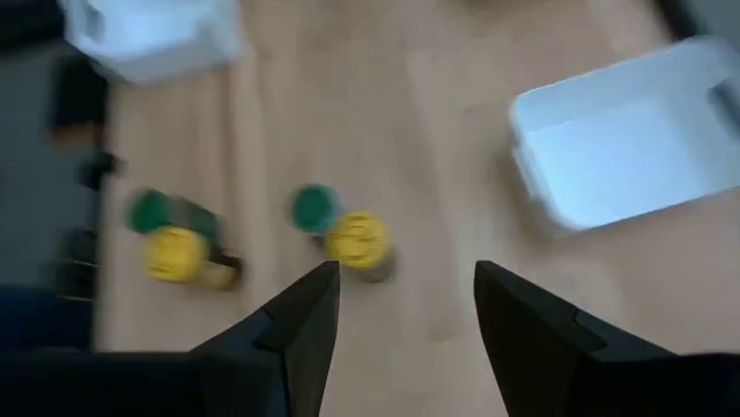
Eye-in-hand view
How far is it, along the gripper's heading, from the fingertips to the yellow-lidded jar at pixel (x=359, y=241)? Give it in metres. Return JSON.
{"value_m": 0.18}

Which way must you shift to be aligned with the yellow-lidded jar at pixel (x=359, y=241): left or right? Return JSON.
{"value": "left"}

